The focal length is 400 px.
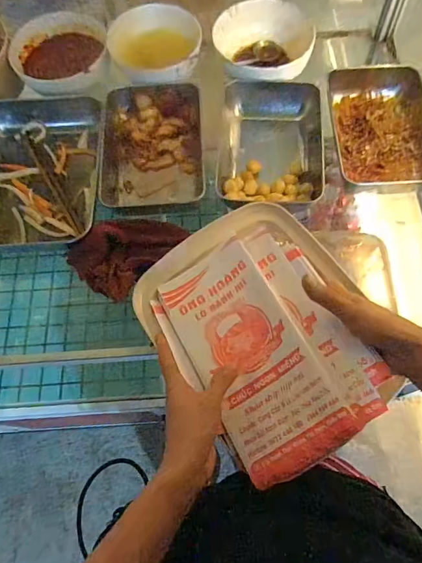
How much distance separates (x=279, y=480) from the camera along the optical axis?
383 millimetres

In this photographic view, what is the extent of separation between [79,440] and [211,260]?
101.1cm

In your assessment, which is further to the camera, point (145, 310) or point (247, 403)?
point (145, 310)

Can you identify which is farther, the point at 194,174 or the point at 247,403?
the point at 194,174

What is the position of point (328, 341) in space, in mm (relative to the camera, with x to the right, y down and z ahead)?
(122, 62, 403)

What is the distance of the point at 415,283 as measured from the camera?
0.705 metres

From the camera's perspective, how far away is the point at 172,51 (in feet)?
2.142

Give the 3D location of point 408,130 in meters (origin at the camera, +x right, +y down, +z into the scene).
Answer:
(0.306, -0.233, 0.609)

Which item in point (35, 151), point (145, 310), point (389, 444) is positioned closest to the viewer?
point (145, 310)

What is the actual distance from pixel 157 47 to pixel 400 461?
1271 millimetres

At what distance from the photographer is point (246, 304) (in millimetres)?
450

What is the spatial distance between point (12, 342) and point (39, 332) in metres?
0.055

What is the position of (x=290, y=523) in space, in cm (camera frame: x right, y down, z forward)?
(7.7, 23.3, 36.9)

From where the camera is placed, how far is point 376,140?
0.609m

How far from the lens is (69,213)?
0.600m

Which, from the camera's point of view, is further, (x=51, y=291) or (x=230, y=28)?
(x=51, y=291)

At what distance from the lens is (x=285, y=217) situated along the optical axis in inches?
19.97

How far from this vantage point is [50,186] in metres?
0.619

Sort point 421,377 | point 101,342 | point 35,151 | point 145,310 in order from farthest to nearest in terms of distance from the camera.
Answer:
point 101,342, point 35,151, point 145,310, point 421,377

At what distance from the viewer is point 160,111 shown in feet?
2.137

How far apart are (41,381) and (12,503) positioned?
0.662m

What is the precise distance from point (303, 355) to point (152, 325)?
7.13 inches

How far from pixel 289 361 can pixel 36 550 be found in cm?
125.0
